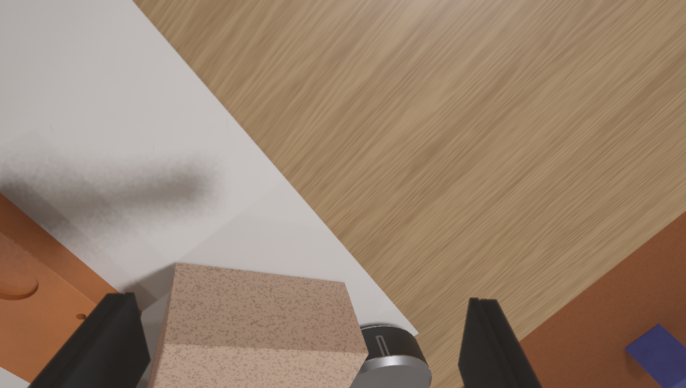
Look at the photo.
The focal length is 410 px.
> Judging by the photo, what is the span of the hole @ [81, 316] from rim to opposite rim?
0.5 cm.
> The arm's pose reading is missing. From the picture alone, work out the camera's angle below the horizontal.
55°.
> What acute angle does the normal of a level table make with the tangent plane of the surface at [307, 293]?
0°.
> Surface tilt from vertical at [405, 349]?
0°.
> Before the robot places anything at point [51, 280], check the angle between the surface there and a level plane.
0°.
